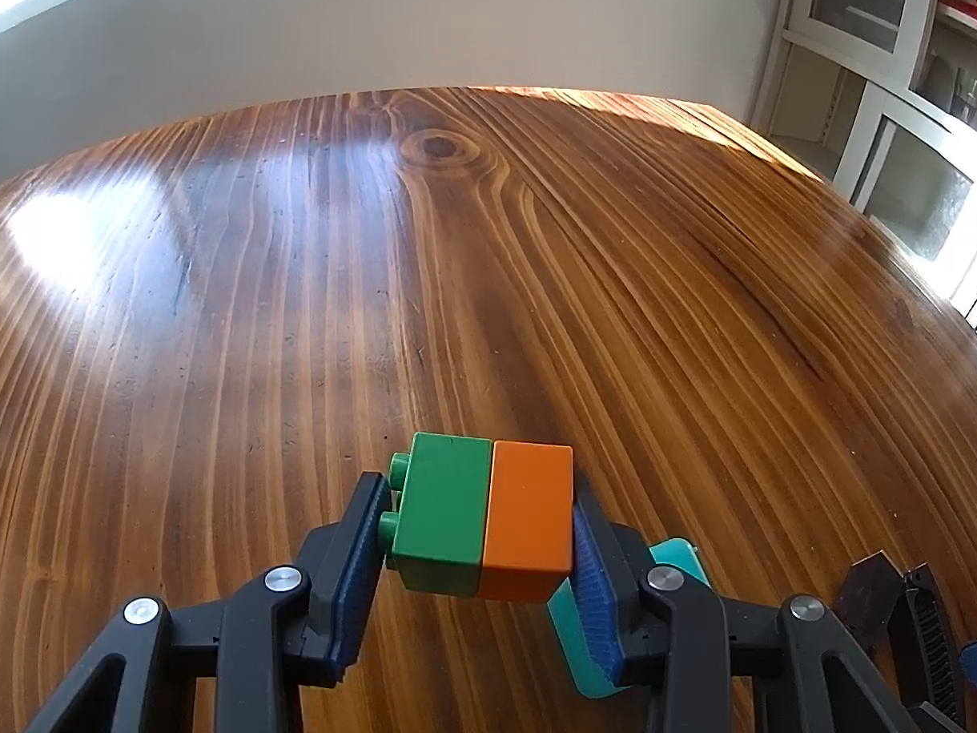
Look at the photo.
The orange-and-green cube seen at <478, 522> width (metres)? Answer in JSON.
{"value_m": 0.038}
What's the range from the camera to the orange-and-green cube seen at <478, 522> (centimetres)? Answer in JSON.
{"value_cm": 10.0}
